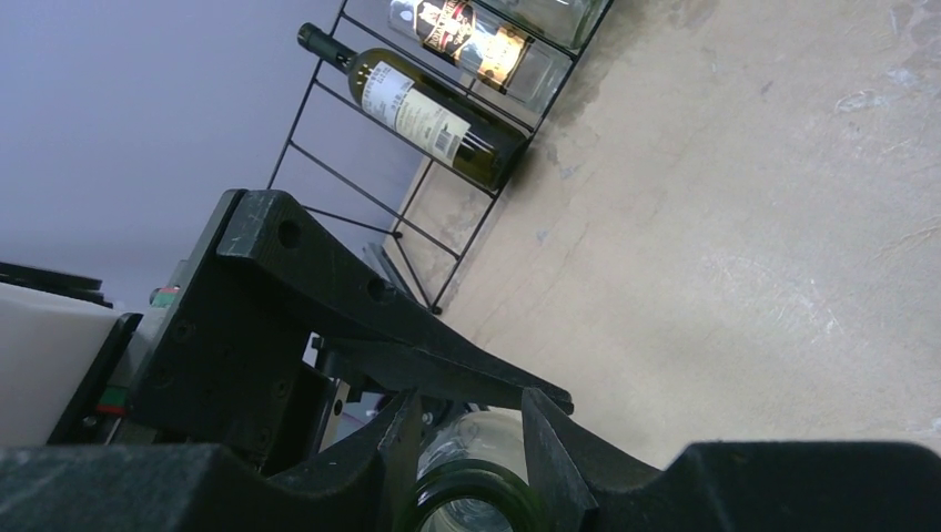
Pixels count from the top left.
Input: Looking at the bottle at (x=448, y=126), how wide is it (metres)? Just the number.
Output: 0.069
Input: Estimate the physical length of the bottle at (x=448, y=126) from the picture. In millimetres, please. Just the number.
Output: 296
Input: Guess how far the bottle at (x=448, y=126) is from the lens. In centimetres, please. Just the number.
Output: 50.8
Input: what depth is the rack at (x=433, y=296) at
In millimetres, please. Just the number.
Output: 648
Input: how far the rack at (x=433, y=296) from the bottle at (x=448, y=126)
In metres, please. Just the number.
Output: 0.235
